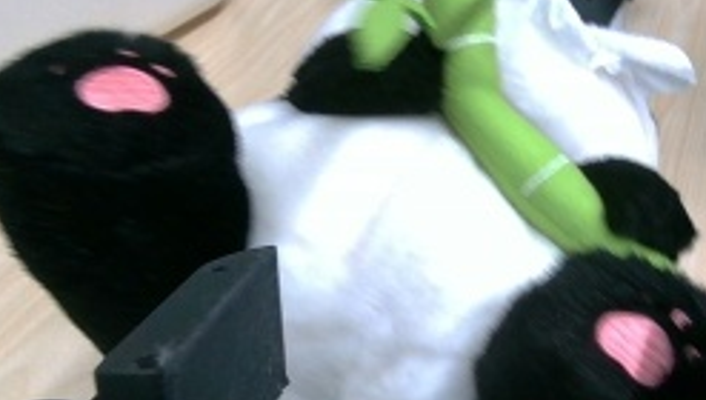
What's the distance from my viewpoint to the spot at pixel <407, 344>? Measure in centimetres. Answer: 12 cm.
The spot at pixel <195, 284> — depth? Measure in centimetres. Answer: 9 cm.
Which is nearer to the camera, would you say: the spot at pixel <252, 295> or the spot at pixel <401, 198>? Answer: The spot at pixel <252, 295>.
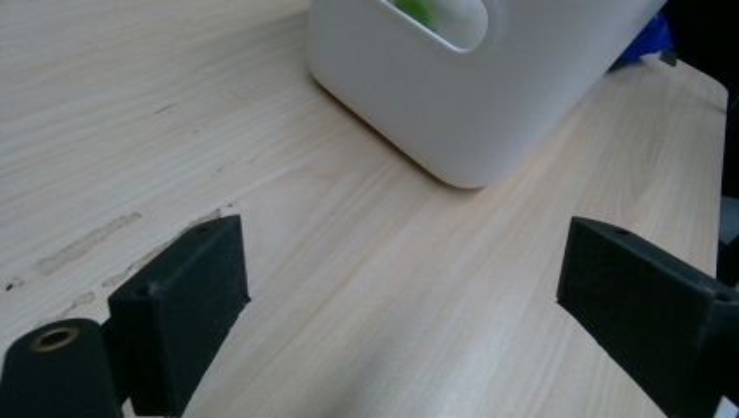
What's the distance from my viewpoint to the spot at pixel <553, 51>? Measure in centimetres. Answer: 17 cm.
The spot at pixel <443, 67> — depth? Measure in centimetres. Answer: 20 cm.
